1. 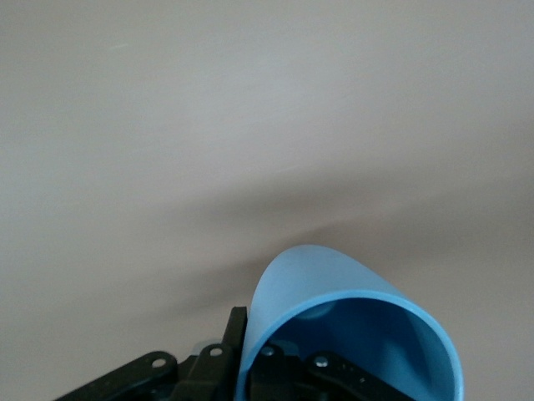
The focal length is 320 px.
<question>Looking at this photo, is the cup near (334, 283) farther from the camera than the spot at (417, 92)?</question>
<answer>No.</answer>
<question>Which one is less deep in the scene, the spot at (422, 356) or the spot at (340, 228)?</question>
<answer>The spot at (422, 356).</answer>
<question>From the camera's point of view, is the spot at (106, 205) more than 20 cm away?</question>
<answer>Yes.</answer>
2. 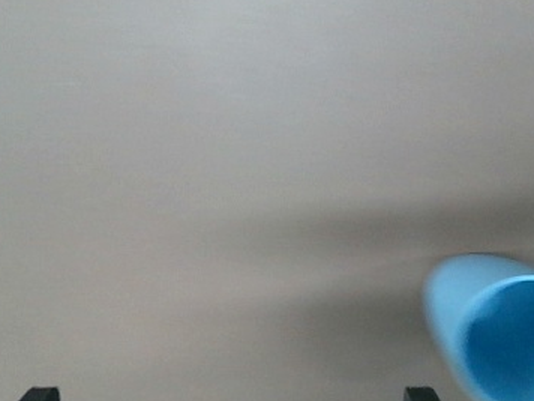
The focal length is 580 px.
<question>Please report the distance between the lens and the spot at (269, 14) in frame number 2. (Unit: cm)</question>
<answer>38.9 cm.</answer>
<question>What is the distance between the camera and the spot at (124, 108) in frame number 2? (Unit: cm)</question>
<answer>41.4 cm.</answer>
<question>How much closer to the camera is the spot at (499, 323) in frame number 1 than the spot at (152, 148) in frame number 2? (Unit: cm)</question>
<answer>11.1 cm.</answer>
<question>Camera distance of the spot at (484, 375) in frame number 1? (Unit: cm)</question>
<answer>31.6 cm.</answer>
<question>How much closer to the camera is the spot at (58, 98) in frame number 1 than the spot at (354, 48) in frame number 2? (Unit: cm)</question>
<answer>12.3 cm.</answer>
